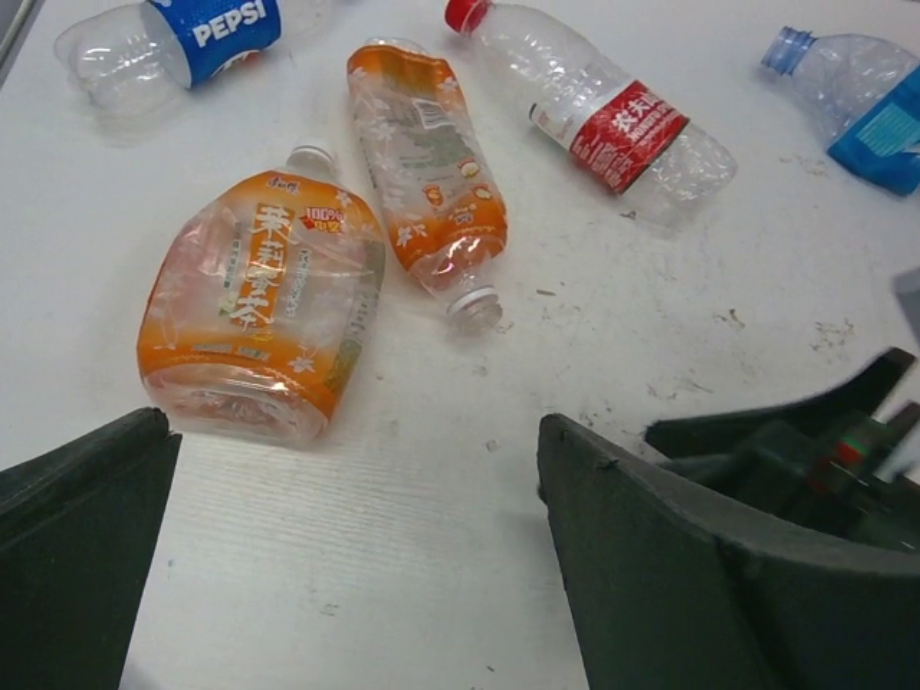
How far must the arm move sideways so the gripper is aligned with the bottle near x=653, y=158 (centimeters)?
Just about 18.0 cm right.
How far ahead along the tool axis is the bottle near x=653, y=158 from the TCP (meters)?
0.264 m.
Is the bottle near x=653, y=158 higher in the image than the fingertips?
Yes.
